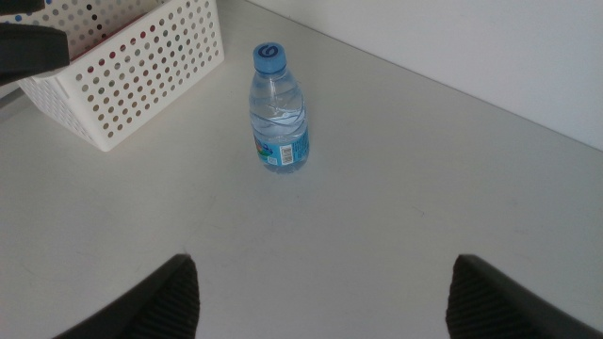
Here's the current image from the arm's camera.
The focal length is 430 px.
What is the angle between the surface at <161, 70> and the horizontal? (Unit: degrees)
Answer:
83
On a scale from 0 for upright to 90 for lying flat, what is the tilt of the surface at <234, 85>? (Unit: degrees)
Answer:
90
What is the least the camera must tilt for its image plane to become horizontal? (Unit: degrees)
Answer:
39
